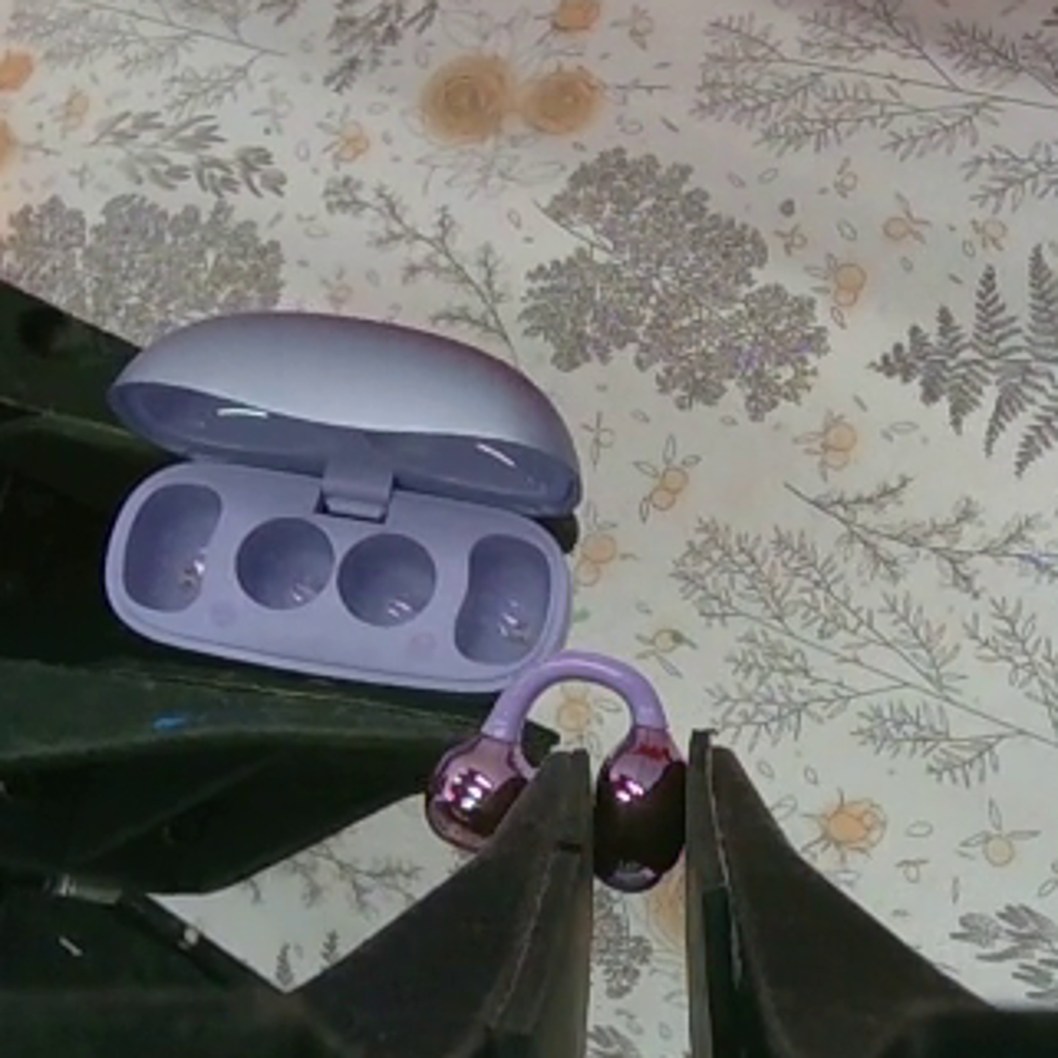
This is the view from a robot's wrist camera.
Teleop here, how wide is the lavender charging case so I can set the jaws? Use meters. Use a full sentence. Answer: The real-world width of the lavender charging case is close to 0.053 m.
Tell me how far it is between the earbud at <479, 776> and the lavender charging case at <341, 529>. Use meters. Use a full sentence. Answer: The vector from the earbud at <479, 776> to the lavender charging case at <341, 529> has a length of 0.049 m.
